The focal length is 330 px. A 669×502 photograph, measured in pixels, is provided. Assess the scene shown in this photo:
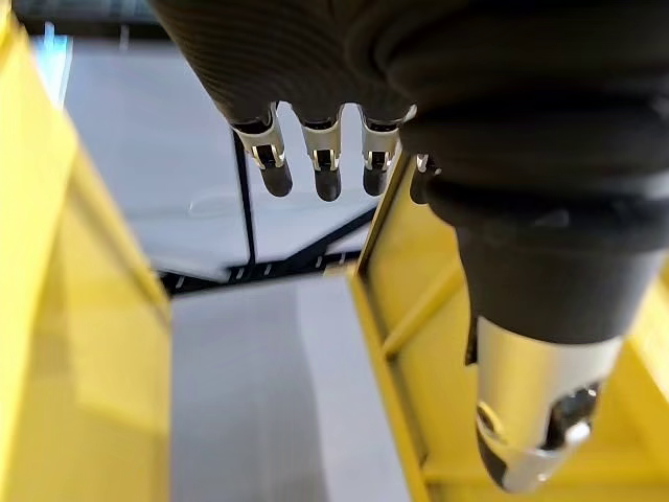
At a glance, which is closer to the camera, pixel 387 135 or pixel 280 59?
pixel 280 59

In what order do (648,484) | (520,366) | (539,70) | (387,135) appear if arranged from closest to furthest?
1. (539,70)
2. (520,366)
3. (648,484)
4. (387,135)

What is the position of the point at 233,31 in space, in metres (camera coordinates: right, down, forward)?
(-0.023, -0.050, 0.070)

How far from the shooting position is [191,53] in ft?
0.259

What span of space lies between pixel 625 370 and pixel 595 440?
31 millimetres

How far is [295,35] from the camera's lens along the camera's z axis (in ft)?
0.227

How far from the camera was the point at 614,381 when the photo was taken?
0.105 metres

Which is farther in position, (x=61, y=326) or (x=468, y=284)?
(x=61, y=326)

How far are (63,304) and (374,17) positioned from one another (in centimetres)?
12.7

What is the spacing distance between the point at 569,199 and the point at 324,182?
0.168 meters

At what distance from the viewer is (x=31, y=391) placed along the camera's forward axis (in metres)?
0.090

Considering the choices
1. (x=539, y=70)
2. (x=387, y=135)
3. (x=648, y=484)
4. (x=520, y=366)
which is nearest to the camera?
(x=539, y=70)

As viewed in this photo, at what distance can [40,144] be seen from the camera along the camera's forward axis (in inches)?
4.26

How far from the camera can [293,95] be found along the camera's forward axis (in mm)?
91

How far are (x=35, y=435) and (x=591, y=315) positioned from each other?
5.31 inches

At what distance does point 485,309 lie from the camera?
2.56 inches

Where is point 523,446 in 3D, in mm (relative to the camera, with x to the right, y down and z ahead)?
(40, 39, 73)

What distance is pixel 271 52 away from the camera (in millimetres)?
74

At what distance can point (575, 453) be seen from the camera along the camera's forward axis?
4.77 inches

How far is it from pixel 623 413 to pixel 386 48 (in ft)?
0.421

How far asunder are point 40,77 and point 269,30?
0.333 feet

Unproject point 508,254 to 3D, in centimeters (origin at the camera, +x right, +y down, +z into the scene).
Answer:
(2.8, -0.3, 5.5)

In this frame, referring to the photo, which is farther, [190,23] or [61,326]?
[61,326]
